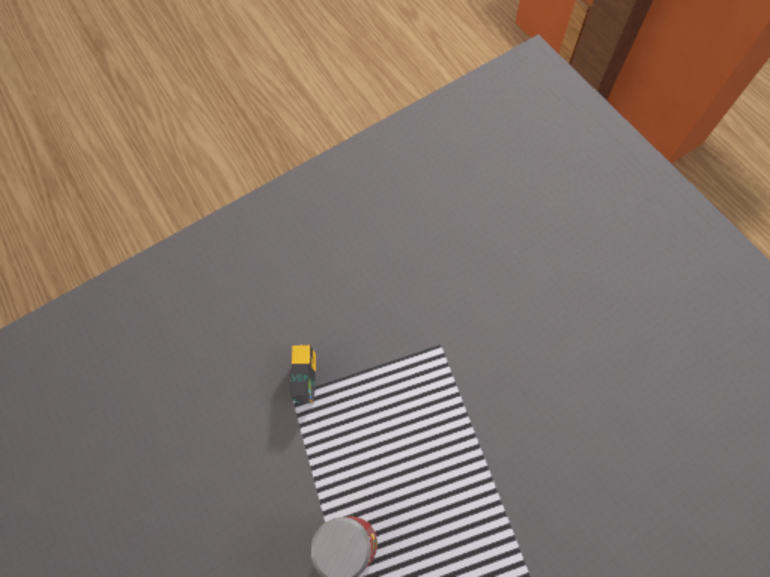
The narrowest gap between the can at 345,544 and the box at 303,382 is 15.8 centimeters.
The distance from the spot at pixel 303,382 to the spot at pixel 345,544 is 22.0 centimeters.
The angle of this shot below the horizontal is 68 deg.
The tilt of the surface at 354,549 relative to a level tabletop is 0 deg.
